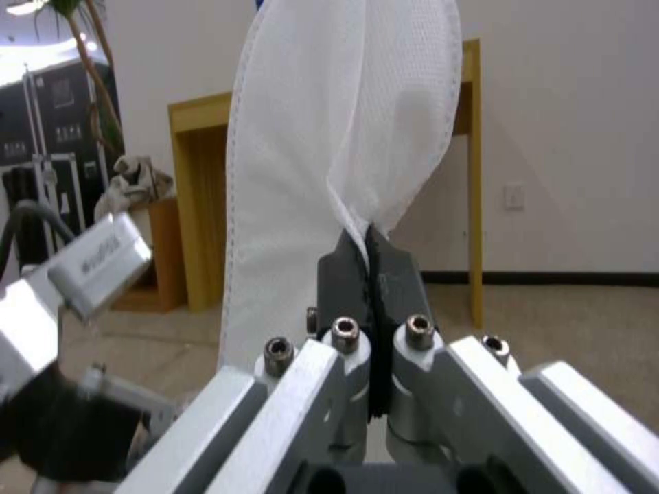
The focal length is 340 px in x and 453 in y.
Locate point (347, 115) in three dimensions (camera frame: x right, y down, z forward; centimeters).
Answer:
(0.7, -4.2, 14.3)

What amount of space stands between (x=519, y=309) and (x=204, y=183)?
4.728 feet

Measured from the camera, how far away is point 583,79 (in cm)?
137.5

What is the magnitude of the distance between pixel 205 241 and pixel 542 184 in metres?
1.581

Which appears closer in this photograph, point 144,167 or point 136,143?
point 144,167

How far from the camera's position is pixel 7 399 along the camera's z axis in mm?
132

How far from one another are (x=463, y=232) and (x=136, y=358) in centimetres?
148.1

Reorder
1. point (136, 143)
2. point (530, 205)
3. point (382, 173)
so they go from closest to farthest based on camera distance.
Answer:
point (382, 173) < point (530, 205) < point (136, 143)

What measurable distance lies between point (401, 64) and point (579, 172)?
5.441ft

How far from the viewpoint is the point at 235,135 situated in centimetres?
16.7

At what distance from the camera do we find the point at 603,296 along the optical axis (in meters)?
1.353

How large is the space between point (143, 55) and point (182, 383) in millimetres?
1492

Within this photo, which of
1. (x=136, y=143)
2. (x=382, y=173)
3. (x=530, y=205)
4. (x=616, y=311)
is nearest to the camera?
(x=382, y=173)

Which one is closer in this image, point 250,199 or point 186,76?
point 250,199

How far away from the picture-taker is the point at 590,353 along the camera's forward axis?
1012 millimetres

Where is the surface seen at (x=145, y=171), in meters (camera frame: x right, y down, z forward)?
(-0.760, -0.231, 1.354)

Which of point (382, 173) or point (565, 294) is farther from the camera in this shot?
point (565, 294)

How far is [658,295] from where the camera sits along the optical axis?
1.295m

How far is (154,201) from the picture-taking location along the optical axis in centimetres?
138.0

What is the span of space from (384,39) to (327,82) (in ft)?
0.092

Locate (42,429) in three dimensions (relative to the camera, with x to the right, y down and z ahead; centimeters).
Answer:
(-12.2, 5.8, 14.0)

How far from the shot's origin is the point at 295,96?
0.156 metres

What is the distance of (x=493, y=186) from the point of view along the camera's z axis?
1.554 metres
